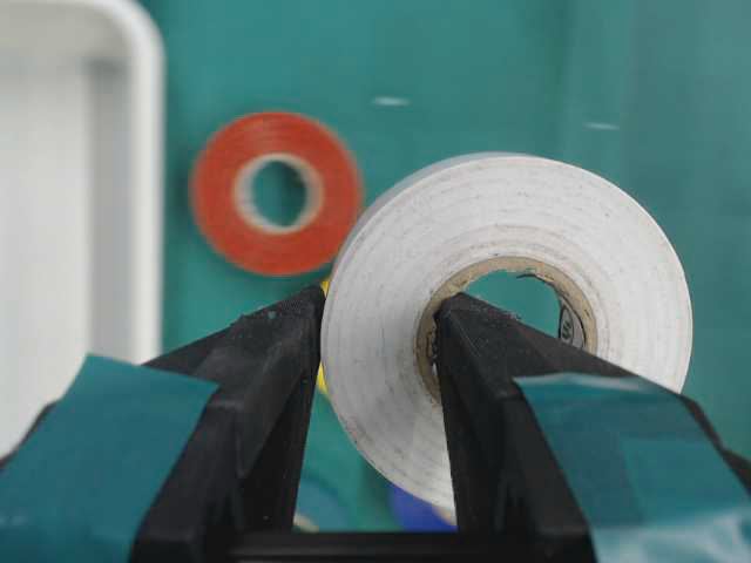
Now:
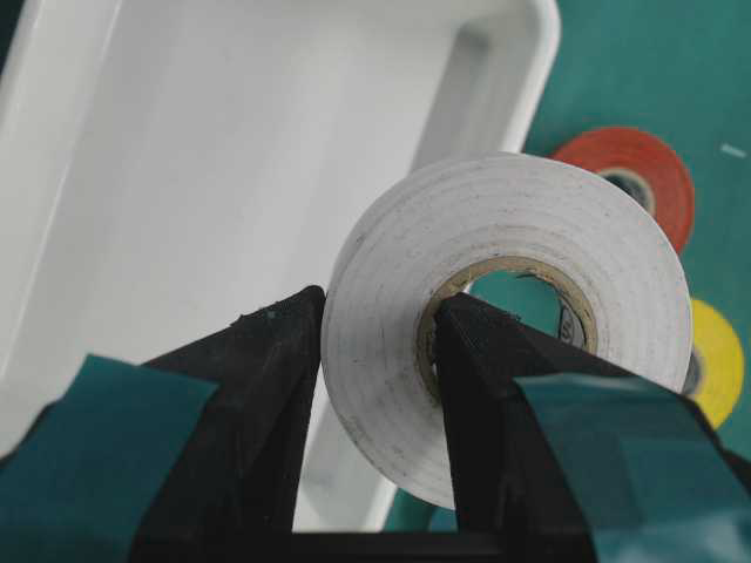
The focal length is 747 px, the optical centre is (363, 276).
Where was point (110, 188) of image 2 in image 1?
out of view
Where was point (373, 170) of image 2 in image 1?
[50, 220]
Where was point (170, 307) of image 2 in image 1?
out of view
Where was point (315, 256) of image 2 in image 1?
[19, 319]
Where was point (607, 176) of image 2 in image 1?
[263, 164]
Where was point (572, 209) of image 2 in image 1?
moved
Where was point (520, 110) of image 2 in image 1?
[143, 128]
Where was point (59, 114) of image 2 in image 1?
out of view
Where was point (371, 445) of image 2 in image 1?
moved
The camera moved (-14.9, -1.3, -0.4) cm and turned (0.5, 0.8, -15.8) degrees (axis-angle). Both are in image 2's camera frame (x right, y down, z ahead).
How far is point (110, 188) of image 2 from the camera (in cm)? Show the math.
In image 1: out of view, so can't triangulate
Depth by eye ≈ 35.6 cm
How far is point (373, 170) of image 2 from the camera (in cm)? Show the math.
In image 1: (50, 220)
Lens distortion: small
Corrected for the turn = (50, 220) rotated by (-0.5, -0.8, 15.8) degrees = (65, 141)
Disparity in x = 65 - 373 = -308 px
Pixels from centre = 65 - 363 = -298 px
Depth = (focal length × move right - pixels from centre × move ahead) / disparity = (747 × (-14.9) - (-298) × (-0.4)) / (-308) = (-11130.3 - 119.2) / (-308) = -11249.5 / (-308) = 36.5 cm
